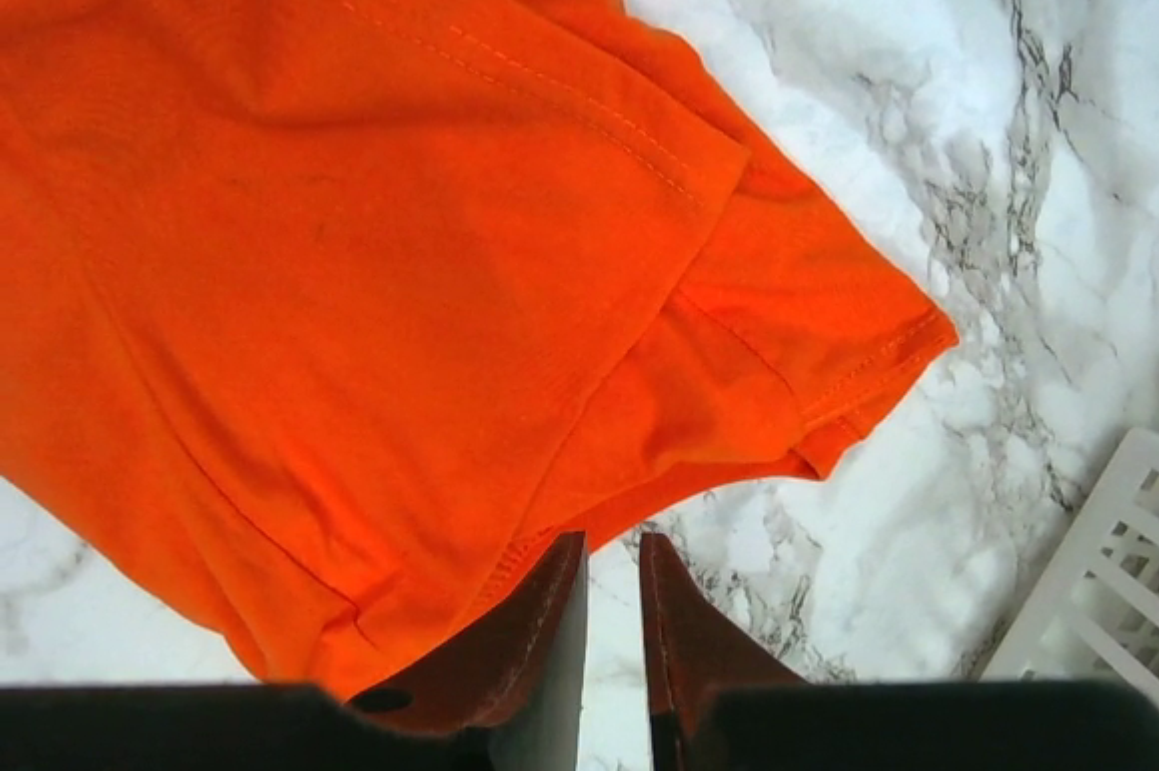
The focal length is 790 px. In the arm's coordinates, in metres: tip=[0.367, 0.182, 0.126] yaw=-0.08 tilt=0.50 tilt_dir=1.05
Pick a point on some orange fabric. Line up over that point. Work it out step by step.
Orange fabric: pixel (410, 272)
Going straight down, the gripper lands at: (548, 383)
Offset right in the image ≈ -0.036 m
Offset up in the image ≈ 0.035 m
Image right, in the arm's axes = (cos(yaw), sin(yaw)) = (cos(-0.08), sin(-0.08)) = (0.997, -0.080)
Image up, in the arm's axes = (-sin(yaw), cos(yaw)) = (0.080, 0.997)
Move = offset right × image right + offset up × image up = -0.036 × (0.997, -0.080) + 0.035 × (0.080, 0.997) = (-0.033, 0.038) m
Goal = tip + move = (0.367, 0.182) + (-0.033, 0.038) = (0.334, 0.220) m
Distance to move = √((-0.033)² + 0.038²) = 0.050 m
Lined up before moving (within 0.02 m)? 0.050 ≥ 0.02, so no
